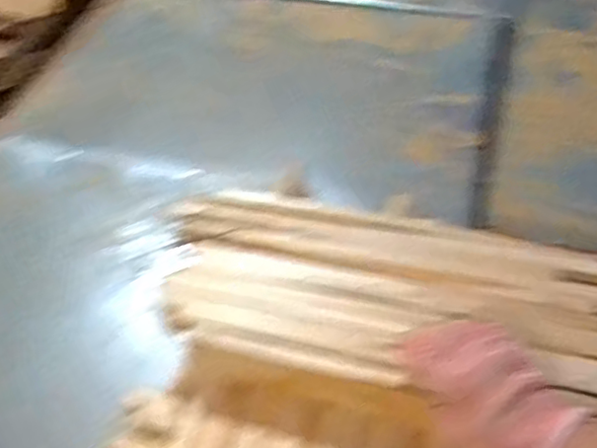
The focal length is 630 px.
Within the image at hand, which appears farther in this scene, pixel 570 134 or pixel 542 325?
pixel 570 134

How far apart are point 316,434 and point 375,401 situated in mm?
70

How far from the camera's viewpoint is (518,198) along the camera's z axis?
1204 mm

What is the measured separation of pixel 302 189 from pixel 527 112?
21.91 inches

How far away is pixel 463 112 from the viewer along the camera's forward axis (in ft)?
4.048

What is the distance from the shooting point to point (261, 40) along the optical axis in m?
1.343

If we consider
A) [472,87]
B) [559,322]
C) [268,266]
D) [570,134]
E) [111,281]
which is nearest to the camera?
[559,322]

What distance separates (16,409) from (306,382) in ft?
1.451

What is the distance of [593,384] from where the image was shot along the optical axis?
0.611 m

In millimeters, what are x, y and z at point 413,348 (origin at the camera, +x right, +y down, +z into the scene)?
(111, 120, 601)

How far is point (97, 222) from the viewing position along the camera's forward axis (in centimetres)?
112.2

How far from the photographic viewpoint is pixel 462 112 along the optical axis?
123.5 centimetres

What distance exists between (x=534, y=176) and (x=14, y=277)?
0.948 meters

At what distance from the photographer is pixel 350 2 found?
4.949 feet

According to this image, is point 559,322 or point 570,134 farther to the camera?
point 570,134

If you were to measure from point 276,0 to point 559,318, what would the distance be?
1261mm

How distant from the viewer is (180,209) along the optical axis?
0.775 m

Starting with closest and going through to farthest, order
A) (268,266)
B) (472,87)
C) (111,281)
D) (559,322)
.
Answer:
(559,322) → (268,266) → (111,281) → (472,87)

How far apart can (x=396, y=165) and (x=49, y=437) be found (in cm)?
73.2

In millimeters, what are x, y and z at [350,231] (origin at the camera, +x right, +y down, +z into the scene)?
(63, 9, 755)

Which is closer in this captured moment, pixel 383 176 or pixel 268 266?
pixel 268 266

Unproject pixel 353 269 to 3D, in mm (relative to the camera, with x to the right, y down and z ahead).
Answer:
(64, 53, 726)

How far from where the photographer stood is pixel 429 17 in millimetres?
1385
